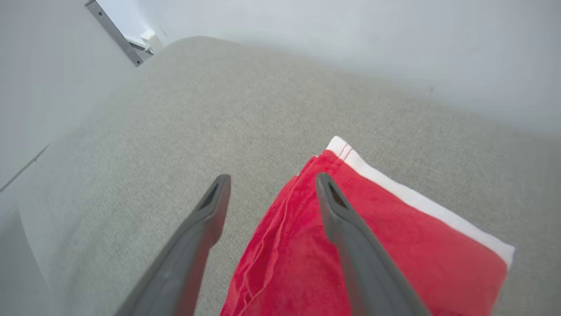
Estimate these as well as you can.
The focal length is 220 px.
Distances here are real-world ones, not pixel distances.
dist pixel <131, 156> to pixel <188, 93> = 134 mm.
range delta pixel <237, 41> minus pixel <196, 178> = 374 mm.
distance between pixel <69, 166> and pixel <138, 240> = 235 mm.
